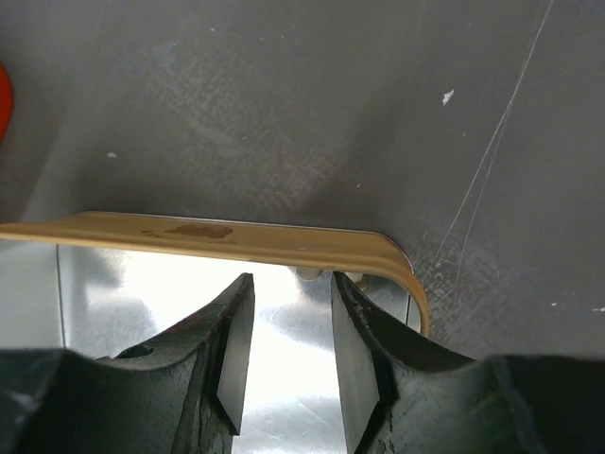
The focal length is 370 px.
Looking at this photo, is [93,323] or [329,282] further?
[93,323]

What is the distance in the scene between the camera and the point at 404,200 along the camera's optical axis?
0.163 metres

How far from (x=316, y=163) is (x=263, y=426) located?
0.138 metres

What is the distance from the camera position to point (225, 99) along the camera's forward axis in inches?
6.66

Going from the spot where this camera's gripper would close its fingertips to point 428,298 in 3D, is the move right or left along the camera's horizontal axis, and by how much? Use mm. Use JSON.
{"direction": "right", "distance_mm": 61}

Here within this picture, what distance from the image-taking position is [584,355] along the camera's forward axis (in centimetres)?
16.2

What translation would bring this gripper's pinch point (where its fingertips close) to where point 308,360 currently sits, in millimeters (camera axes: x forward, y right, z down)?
(33, 7, 44)

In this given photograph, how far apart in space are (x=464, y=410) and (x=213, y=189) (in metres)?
0.156

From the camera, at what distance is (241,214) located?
0.177 metres

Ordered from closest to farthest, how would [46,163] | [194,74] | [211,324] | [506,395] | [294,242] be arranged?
1. [506,395]
2. [211,324]
3. [294,242]
4. [194,74]
5. [46,163]

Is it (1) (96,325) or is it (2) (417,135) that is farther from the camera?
(1) (96,325)

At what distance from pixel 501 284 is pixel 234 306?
0.122m

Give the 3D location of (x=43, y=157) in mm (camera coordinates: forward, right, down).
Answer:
(190, -135, -38)

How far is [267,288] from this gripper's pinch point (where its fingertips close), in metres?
0.034

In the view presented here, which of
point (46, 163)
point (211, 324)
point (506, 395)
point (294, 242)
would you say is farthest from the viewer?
point (46, 163)

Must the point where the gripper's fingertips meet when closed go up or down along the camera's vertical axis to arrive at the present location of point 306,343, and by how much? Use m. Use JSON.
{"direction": "down", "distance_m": 0.035}

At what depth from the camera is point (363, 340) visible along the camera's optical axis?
0.081 metres

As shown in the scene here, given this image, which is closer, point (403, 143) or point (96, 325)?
point (403, 143)

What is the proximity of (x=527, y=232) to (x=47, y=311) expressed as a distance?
249mm

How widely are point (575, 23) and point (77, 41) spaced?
216 mm

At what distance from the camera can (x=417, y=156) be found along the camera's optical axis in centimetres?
15.9

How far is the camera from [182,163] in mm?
178

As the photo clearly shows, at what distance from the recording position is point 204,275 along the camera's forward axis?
183 millimetres

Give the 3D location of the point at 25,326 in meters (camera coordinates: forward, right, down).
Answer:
(0.212, -0.160, 0.056)

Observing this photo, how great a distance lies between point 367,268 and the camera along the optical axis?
12.2cm

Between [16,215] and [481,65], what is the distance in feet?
0.791

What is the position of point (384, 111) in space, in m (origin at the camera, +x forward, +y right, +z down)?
(0.158, 0.035, -0.051)
